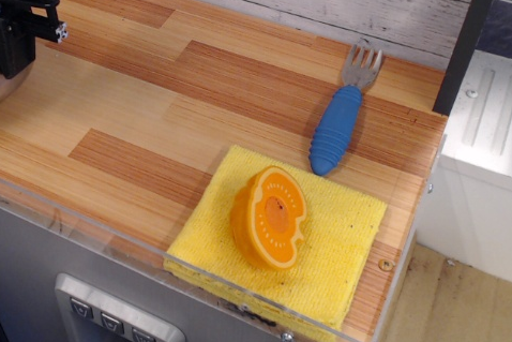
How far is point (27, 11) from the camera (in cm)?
42.2
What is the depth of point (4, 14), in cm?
41.1
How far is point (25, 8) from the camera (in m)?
0.42
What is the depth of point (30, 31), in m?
0.41
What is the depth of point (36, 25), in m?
0.41
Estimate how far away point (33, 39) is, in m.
0.44
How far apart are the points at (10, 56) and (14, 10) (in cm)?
3.2
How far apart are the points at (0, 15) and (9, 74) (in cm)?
4.7
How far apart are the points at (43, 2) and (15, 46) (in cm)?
4.5
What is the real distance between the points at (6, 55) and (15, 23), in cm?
2.4
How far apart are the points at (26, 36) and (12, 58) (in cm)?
2.2
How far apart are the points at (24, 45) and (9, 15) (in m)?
0.04
